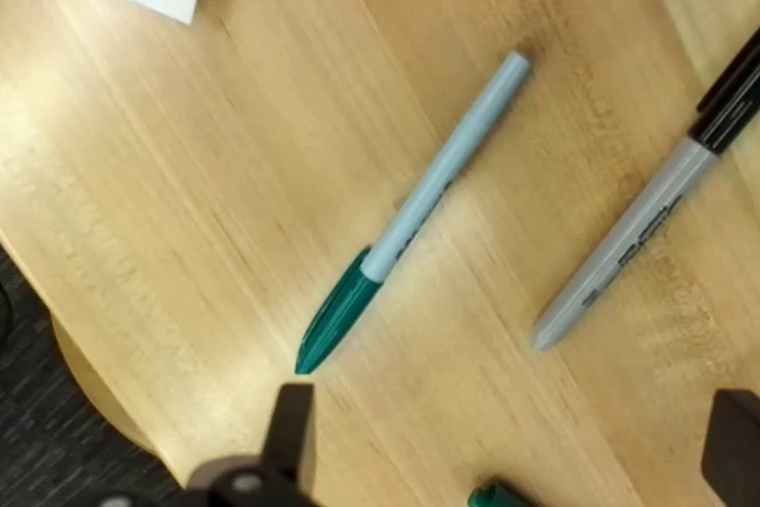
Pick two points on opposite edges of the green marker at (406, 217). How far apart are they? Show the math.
Actual size ≈ 14.1 cm
Opposite edges: (296, 372), (522, 56)
Size in pixels = √((522 - 296)² + (372 - 56)²) = 388 px
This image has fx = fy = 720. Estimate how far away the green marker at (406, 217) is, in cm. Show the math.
Depth = focal length × actual size / size in pixels = 720 × 14.1 / 388 = 26.2 cm
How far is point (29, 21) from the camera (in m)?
0.26
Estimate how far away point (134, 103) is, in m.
0.26
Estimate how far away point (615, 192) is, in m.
0.24
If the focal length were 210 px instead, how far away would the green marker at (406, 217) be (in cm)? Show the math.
Depth = focal length × actual size / size in pixels = 210 × 14.1 / 388 = 7.6 cm
